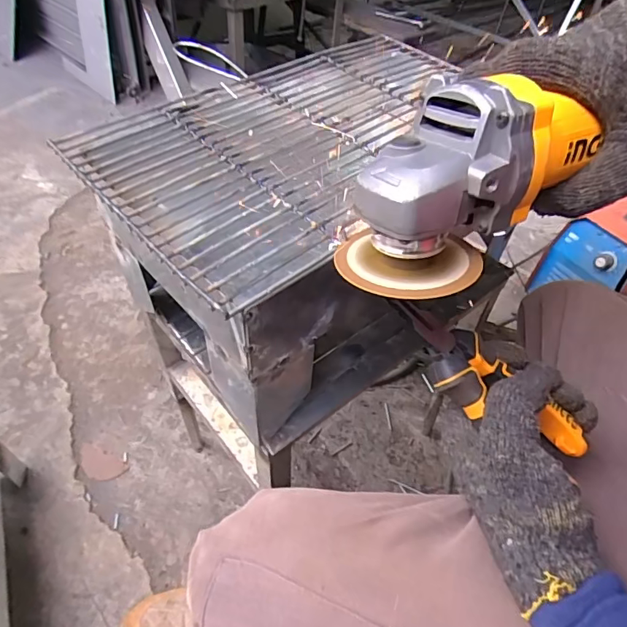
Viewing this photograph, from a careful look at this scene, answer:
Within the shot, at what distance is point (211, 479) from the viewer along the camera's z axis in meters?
0.763

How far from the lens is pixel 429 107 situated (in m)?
0.242

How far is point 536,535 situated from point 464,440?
6.3cm

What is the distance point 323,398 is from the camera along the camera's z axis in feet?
1.385

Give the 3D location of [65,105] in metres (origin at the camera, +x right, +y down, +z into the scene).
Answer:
(-0.858, -0.720, 1.604)

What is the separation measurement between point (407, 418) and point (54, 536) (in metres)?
0.599

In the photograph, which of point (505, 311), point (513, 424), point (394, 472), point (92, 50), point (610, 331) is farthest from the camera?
point (92, 50)

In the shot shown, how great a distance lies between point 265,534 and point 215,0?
6.211 ft

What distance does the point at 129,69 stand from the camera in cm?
151.9

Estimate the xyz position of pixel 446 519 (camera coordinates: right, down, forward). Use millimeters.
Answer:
(83, 128, 288)

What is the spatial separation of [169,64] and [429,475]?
4.557 ft

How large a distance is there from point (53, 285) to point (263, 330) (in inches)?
37.41

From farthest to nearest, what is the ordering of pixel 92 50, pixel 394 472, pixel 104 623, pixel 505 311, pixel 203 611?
1. pixel 92 50
2. pixel 505 311
3. pixel 394 472
4. pixel 104 623
5. pixel 203 611

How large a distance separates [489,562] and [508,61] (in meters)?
0.282

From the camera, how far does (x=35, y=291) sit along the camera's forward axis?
1.021 m

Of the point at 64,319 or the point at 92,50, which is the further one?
the point at 92,50

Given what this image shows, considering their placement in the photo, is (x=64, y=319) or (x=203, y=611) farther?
(x=64, y=319)

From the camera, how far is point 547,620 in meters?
0.235

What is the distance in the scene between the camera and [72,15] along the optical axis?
1675 millimetres

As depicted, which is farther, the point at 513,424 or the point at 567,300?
the point at 567,300

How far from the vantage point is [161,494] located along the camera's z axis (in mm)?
748

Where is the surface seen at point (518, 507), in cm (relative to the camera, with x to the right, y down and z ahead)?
(11.2, 10.6, 25.4)

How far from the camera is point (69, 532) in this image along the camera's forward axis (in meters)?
0.707
